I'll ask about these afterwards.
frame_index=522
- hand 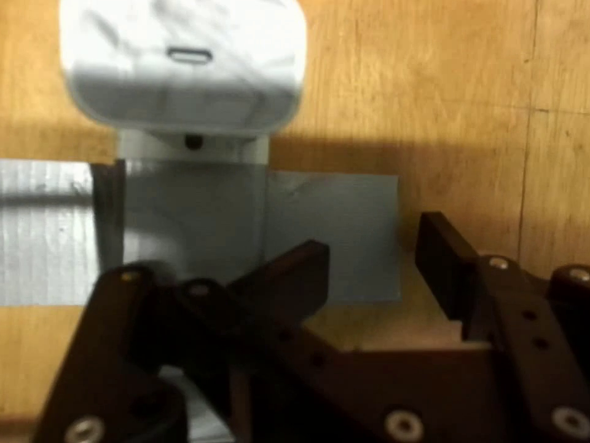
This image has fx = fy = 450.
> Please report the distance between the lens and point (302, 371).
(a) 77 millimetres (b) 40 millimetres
(a)
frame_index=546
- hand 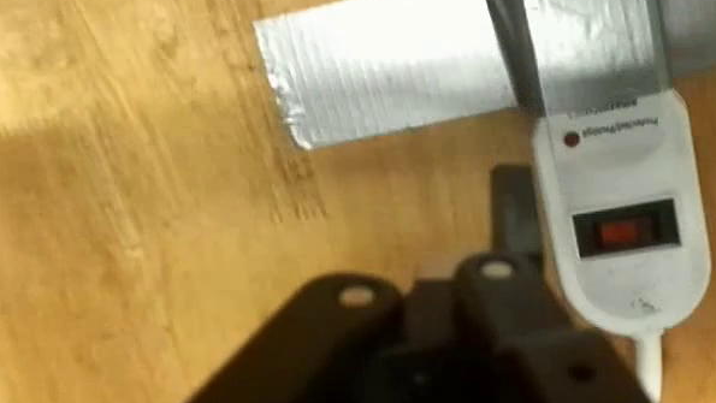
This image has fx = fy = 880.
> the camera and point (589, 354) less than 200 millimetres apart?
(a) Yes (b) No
(a)
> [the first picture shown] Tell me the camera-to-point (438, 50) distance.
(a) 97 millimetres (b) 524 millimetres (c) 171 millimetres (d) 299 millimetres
(c)
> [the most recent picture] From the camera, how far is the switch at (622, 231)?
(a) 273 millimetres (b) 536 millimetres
(a)
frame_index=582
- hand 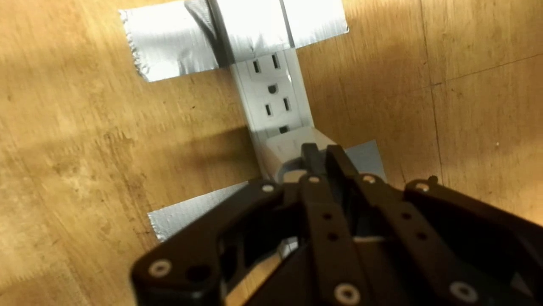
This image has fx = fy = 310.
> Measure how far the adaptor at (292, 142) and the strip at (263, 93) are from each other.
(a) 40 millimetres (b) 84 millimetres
(a)
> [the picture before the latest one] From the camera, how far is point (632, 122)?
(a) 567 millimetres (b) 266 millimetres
(b)
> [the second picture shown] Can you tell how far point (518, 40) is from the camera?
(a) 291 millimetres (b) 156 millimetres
(a)
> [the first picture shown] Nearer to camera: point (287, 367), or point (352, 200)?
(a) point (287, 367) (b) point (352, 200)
(a)
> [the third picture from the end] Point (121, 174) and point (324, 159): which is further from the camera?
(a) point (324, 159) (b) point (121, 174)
(a)
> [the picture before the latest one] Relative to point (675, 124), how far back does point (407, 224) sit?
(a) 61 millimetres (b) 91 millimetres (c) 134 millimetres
(a)
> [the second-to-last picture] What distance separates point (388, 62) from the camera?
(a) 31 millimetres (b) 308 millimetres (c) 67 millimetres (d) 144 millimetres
(b)
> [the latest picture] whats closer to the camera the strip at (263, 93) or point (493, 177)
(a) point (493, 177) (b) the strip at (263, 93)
(b)
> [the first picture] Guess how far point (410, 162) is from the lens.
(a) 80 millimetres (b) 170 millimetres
(b)
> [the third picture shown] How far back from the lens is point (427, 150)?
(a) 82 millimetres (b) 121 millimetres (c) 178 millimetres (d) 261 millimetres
(d)
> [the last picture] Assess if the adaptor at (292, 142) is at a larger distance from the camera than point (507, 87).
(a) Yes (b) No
(b)
